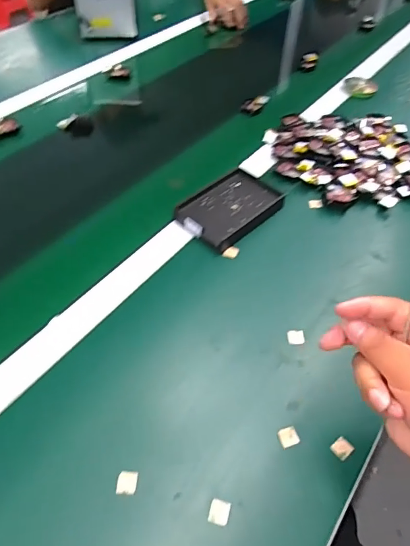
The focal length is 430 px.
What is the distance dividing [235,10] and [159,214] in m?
0.728

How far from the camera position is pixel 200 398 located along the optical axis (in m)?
0.424

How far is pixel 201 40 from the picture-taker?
1069 mm

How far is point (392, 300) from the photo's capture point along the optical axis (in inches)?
13.11

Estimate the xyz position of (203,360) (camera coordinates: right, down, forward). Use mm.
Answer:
(-1, 93, 457)

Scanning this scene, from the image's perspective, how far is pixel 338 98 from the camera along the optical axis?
2.755ft

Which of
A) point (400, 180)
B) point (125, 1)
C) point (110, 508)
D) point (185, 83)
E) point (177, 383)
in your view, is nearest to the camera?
point (110, 508)

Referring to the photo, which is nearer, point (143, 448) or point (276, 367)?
point (143, 448)

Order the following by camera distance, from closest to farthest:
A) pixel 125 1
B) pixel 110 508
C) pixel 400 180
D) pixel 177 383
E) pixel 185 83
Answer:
pixel 110 508
pixel 177 383
pixel 400 180
pixel 125 1
pixel 185 83

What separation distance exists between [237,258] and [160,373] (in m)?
0.185

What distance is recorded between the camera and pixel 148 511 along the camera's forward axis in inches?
14.10

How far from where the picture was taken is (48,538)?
34.1 centimetres

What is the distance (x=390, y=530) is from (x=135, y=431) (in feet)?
3.052

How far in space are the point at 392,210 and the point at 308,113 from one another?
0.891 feet

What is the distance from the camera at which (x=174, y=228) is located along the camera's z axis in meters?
0.575

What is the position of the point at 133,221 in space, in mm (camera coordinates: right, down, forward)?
(-105, -75, 627)

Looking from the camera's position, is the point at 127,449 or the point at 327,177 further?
the point at 327,177

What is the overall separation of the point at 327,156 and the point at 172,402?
18.21 inches

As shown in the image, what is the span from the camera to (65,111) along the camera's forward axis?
0.777 metres

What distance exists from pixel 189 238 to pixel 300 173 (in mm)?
211

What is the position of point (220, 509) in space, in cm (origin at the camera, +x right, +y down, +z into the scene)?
(1.3, 19.9, 36.1)

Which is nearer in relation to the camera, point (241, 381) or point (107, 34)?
point (241, 381)

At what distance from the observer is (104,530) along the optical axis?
34.7 centimetres
